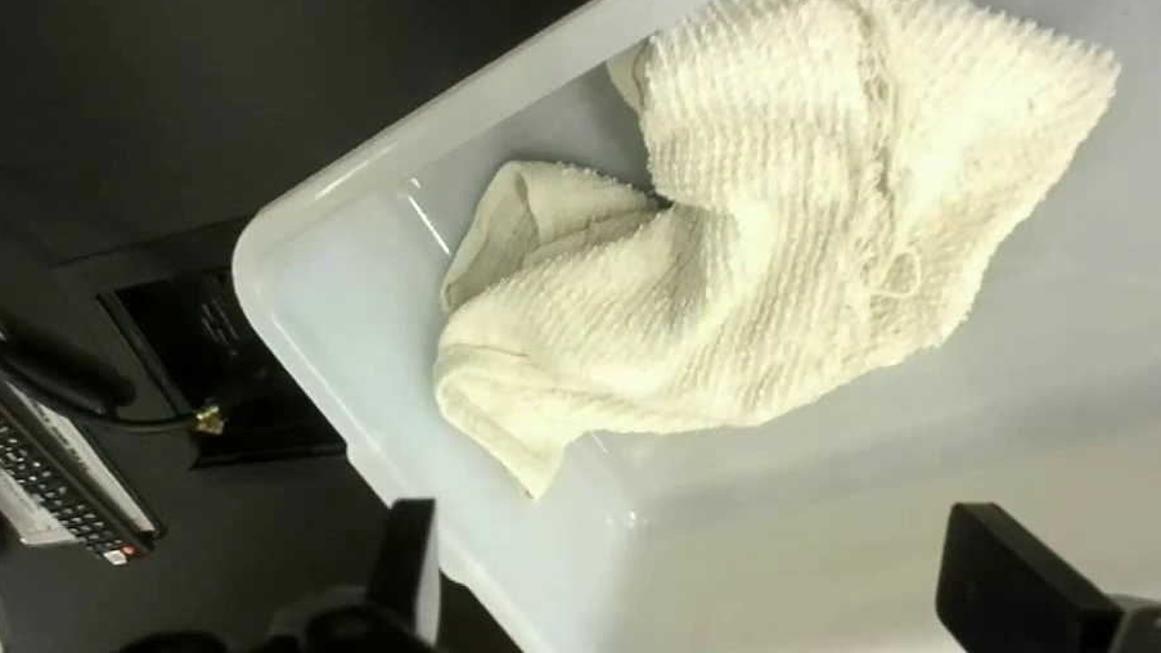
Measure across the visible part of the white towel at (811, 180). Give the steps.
Real size ≈ 23.6 cm
Opposite edges: (436, 401), (1061, 34)
Apparent size = √((1061 − 436)² + (401 − 34)²) = 725 px
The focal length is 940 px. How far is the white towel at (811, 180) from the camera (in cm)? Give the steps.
Depth = focal length × real size / apparent size = 940 × 23.6 / 725 = 30.6 cm
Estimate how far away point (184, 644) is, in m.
0.107
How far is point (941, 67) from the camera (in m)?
0.263
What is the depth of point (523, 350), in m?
0.360
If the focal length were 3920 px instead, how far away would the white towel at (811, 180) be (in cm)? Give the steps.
Depth = focal length × real size / apparent size = 3920 × 23.6 / 725 = 127.6 cm
